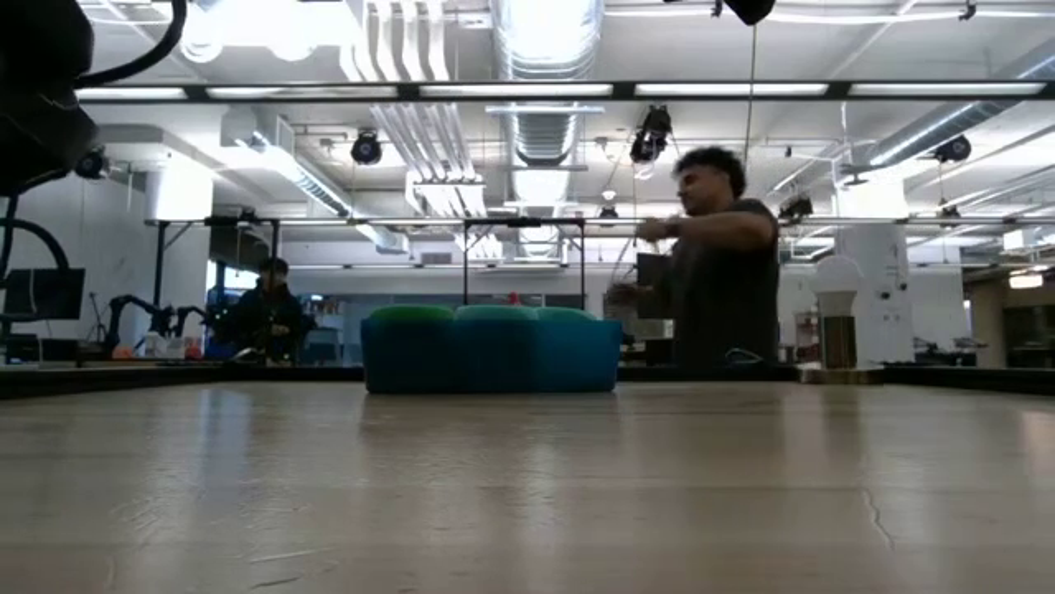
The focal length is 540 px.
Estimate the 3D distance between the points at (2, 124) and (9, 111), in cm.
1.0
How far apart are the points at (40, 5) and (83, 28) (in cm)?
1.3
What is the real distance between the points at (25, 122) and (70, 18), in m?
0.077
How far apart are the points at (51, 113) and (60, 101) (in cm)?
0.8
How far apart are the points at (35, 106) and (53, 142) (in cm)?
1.5
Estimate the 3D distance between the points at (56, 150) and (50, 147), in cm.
0.3
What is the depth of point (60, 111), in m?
0.238
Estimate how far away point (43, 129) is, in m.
0.229
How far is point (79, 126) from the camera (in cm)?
24.5
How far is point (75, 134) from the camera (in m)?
0.242
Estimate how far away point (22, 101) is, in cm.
22.3
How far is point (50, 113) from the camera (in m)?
0.233
